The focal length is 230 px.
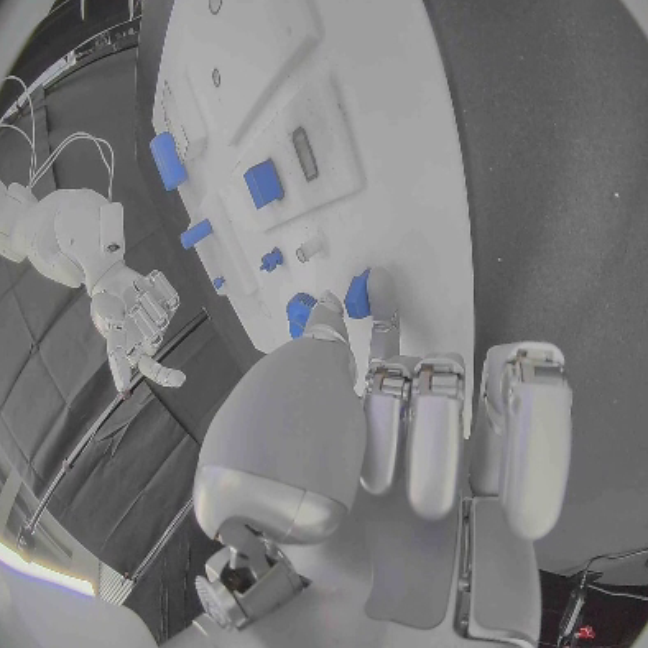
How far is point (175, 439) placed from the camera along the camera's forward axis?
919mm

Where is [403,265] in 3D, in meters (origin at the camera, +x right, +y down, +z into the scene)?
(0.044, -0.027, 0.118)

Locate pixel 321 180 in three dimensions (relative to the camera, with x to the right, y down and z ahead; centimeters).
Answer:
(-0.2, -6.5, 11.5)

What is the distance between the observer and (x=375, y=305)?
0.12 m

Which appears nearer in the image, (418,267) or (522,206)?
(522,206)

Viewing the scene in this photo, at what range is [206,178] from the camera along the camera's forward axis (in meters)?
0.22

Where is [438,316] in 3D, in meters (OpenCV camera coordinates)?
(0.066, -0.004, 0.117)

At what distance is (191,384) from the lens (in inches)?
34.36

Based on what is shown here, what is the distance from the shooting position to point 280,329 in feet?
0.93

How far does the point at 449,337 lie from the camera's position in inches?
4.64

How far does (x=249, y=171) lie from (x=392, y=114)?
90 mm

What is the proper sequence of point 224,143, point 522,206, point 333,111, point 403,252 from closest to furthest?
point 522,206
point 333,111
point 403,252
point 224,143

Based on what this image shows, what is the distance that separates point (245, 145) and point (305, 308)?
11.9cm

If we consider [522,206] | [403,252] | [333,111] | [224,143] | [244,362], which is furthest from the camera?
[244,362]

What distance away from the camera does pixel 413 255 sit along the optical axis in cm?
11.0

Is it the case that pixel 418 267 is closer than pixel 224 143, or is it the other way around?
pixel 418 267

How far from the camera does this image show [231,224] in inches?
8.96

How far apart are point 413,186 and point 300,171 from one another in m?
0.07

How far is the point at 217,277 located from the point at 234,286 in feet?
0.14

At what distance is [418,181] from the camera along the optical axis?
0.290 feet

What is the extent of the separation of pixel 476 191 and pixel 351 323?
4.68 inches

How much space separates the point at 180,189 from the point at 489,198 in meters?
0.40

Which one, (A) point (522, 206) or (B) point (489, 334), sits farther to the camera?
(B) point (489, 334)
